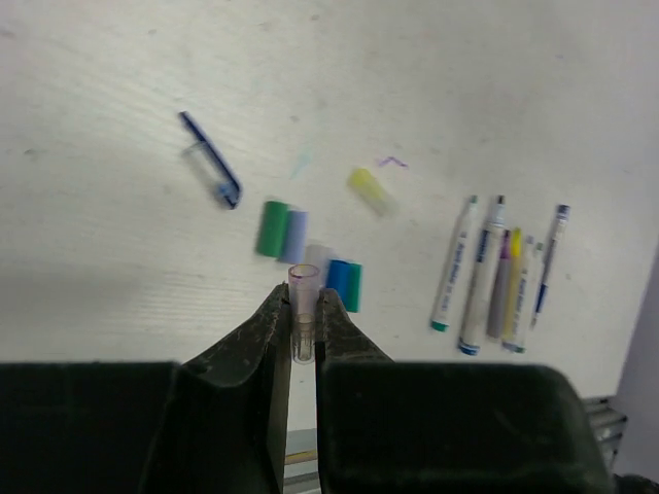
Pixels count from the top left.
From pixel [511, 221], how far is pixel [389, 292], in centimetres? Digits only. 15.4
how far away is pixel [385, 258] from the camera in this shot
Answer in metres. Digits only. 0.285
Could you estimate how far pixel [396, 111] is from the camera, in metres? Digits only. 0.266
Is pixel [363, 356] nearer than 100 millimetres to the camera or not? Yes.
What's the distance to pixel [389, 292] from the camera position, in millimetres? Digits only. 294
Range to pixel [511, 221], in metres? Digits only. 0.367
